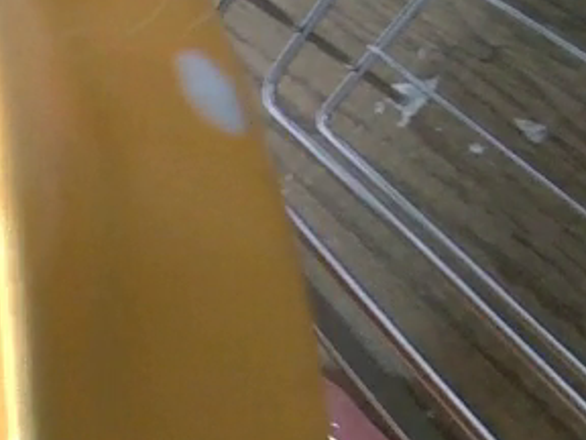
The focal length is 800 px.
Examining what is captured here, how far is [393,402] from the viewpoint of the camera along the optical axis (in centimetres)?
25.2

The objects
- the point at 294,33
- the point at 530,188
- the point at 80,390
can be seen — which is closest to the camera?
the point at 80,390

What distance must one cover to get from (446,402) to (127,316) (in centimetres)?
19.6

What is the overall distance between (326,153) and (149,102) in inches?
8.69

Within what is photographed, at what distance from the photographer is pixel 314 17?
0.997ft

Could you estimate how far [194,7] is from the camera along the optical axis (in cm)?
7.9

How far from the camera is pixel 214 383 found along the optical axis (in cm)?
6.4

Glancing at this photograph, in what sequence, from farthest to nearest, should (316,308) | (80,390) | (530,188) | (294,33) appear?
(294,33)
(316,308)
(530,188)
(80,390)

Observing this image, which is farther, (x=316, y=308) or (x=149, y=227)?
(x=316, y=308)

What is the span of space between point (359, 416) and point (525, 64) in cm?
11.9

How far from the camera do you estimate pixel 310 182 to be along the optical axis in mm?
291

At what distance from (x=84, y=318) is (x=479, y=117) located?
218 mm

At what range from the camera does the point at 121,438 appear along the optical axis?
58mm

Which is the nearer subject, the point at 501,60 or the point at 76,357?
the point at 76,357

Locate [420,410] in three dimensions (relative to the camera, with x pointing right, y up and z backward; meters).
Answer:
(0.037, -0.057, -0.247)

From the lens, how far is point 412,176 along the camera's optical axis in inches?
10.56

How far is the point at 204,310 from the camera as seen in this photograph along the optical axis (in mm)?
66

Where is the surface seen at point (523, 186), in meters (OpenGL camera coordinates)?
(0.066, 0.010, -0.247)

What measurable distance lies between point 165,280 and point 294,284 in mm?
12

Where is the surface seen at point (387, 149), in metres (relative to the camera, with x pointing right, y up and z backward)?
(0.030, 0.023, -0.276)

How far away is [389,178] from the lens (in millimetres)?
272
